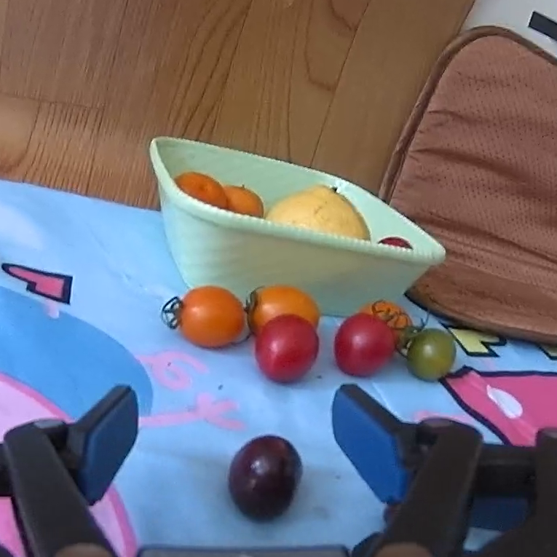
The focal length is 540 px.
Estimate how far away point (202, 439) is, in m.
0.19
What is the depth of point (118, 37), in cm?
37.1
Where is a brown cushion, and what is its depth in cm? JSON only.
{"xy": [518, 165], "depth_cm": 45.2}
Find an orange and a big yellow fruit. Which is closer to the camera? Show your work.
Orange: at (202, 182), depth ≈ 35.2 cm
Big yellow fruit: at (320, 208), depth ≈ 29.5 cm
Depths: 29.5 < 35.2
Closer: big yellow fruit
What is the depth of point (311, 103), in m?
0.42
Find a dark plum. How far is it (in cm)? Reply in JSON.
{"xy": [267, 468], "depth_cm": 16.0}
